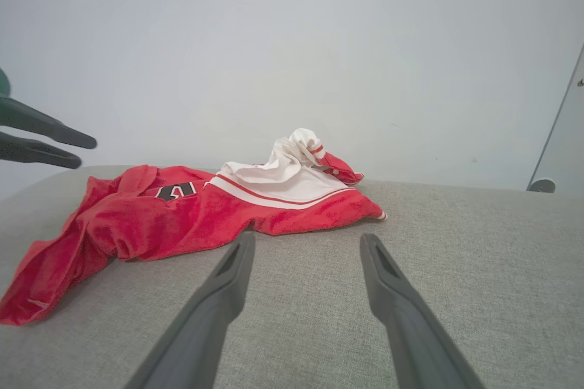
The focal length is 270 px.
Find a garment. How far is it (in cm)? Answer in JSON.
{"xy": [176, 222], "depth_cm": 25.5}
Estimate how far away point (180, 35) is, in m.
0.519
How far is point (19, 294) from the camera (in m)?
0.205
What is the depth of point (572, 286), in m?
0.193
